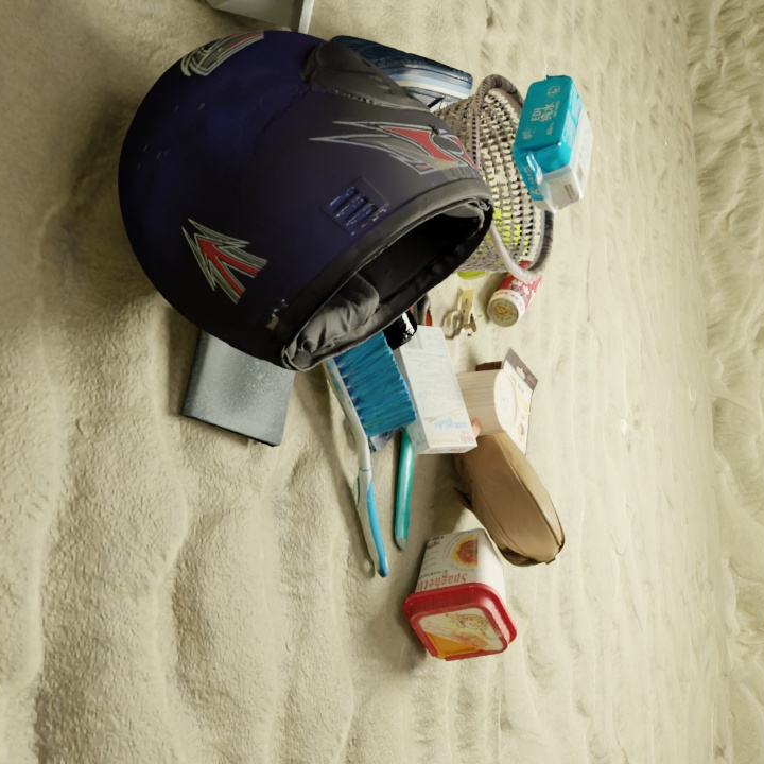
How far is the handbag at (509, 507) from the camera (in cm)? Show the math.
Edges: (471, 450), (555, 558)
True size ≈ 17.6 cm
Apparent size = √((555 − 471)² + (558 − 450)²) = 137 px
Focal length ≈ 970 px
Distance = focal length × true size ÷ apparent size = 970 × 17.6 ÷ 137 = 124.6 cm
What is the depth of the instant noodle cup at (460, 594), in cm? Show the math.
Edges: (459, 531), (459, 660)
True size ≈ 15.3 cm
Apparent size = 660 − 531 = 129 px
Distance = focal length × true size ÷ apparent size = 970 × 15.3 ÷ 129 = 115.0 cm
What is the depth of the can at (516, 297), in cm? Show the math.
Edges: (537, 277), (510, 326)
True size ≈ 8.6 cm
Apparent size = √((537 − 510)² + (326 − 277)²) = 56 px
Distance = focal length × true size ÷ apparent size = 970 × 8.6 ÷ 56 = 149.0 cm
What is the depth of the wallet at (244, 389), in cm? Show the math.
Edges: (189, 373), (288, 407)
True size ≈ 9.4 cm
Apparent size = √((288 − 189)² + (407 − 373)²) = 105 px
Distance = focal length × true size ÷ apparent size = 970 × 9.4 ÷ 105 = 86.8 cm
